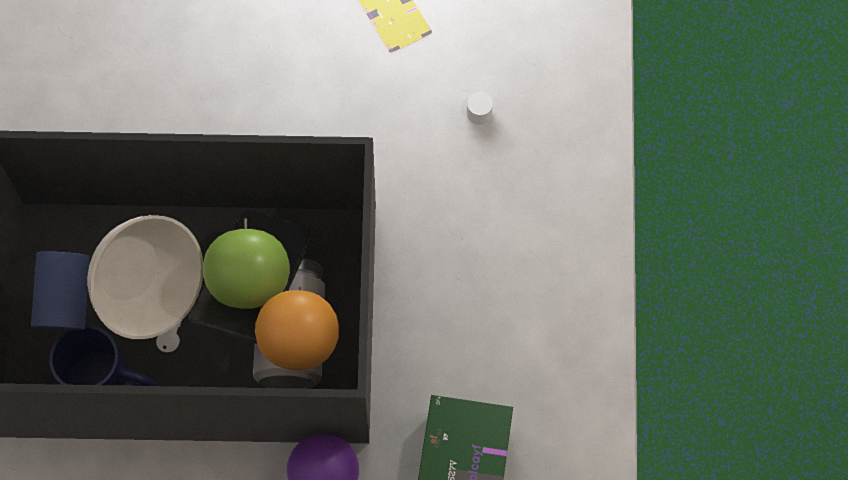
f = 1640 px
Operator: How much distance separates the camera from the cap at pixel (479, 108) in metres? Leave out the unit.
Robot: 1.76
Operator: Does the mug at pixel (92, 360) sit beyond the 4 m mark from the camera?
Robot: No.
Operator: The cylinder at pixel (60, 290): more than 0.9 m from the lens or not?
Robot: Yes.
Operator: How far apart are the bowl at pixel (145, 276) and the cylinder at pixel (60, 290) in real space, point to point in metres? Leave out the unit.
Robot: 0.08
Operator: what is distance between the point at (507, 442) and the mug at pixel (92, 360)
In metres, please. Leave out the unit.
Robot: 0.43
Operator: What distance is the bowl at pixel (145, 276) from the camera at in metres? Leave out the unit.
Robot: 1.58
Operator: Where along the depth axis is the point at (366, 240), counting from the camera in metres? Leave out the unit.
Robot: 1.54
